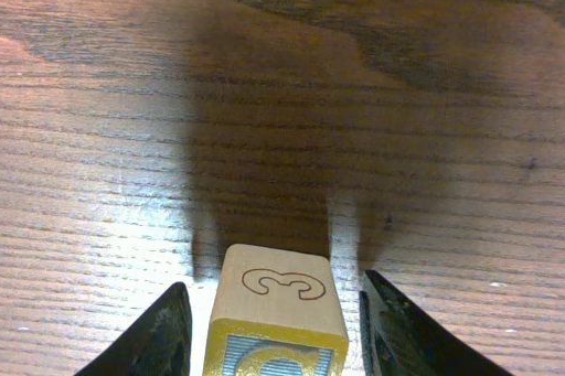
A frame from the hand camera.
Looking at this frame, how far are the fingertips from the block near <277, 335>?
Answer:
Approximately 22 mm.
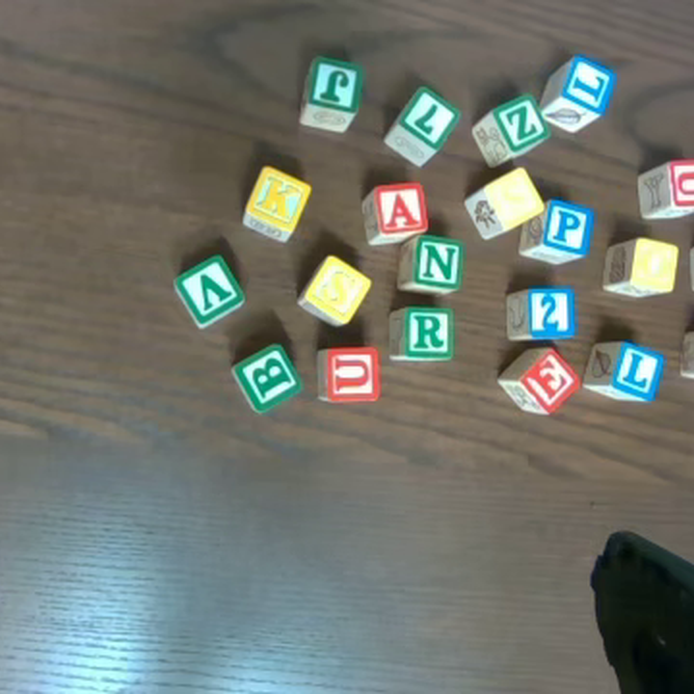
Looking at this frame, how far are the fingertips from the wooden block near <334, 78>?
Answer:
Approximately 334 mm.
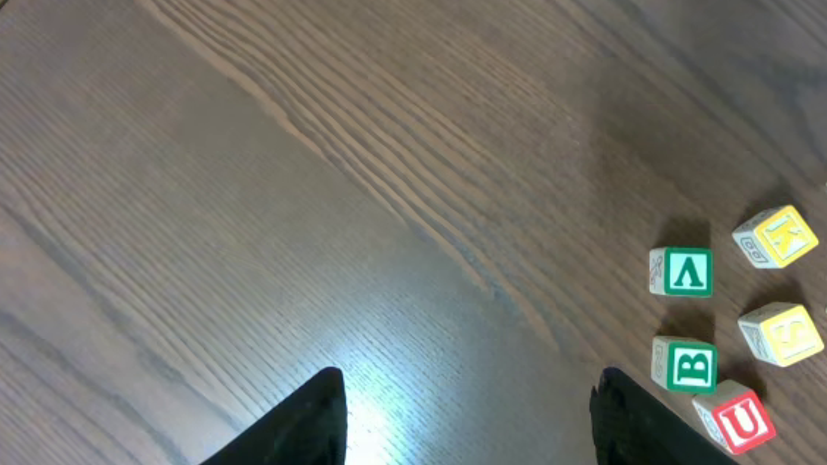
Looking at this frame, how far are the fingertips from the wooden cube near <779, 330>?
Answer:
Approximately 280 mm.
